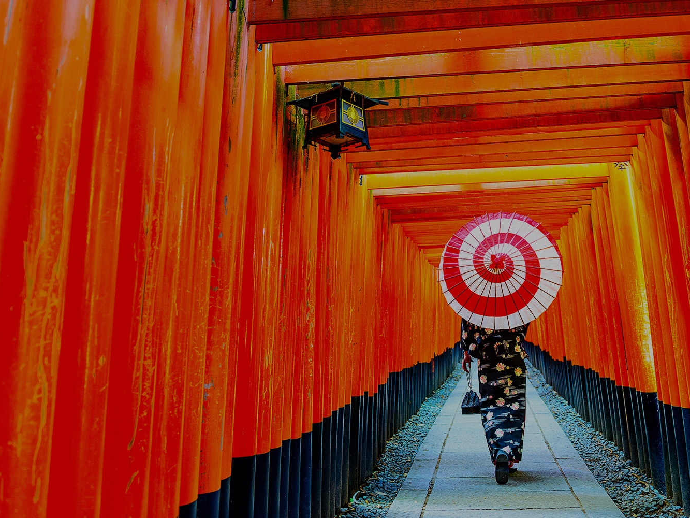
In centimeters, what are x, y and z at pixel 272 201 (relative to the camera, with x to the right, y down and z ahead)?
(-40, -32, 309)

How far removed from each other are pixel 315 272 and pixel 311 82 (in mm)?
1333

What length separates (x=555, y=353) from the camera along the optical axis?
1166cm

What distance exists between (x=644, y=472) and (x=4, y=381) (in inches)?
236

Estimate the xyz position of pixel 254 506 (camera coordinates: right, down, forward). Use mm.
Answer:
(-468, 1295, 2891)

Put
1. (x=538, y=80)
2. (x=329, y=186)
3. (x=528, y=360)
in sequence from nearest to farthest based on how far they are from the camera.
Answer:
1. (x=538, y=80)
2. (x=329, y=186)
3. (x=528, y=360)

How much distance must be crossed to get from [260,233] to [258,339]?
1.80 feet

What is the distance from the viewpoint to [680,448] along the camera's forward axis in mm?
4298

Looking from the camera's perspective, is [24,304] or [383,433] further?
[383,433]

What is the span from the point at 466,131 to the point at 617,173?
2122 mm

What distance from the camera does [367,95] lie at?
13.4 ft

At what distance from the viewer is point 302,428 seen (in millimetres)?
3765

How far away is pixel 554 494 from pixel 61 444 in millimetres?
4745

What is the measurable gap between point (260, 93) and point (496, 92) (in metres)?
1.88

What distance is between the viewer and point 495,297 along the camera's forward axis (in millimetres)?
5473

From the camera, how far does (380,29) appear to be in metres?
2.94

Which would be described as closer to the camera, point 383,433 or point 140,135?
point 140,135

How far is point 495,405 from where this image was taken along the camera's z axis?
18.4 ft

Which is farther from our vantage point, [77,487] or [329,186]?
[329,186]

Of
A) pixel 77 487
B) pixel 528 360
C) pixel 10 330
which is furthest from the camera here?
pixel 528 360

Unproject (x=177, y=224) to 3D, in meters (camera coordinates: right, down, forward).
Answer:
(-0.57, -0.12, 1.89)

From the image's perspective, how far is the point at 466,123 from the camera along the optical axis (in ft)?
14.7

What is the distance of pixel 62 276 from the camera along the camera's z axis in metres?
1.29
